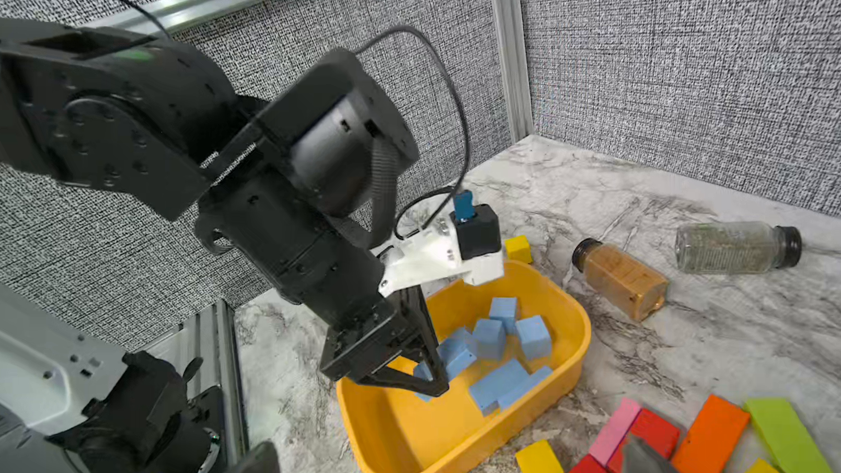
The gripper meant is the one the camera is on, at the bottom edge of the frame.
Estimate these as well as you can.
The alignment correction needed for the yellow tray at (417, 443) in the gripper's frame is 3.7 cm to the left and 23.0 cm down.
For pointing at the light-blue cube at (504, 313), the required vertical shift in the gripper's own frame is down.
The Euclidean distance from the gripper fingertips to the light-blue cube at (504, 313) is 32.8 cm.
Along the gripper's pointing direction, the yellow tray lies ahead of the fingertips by 18.4 cm.
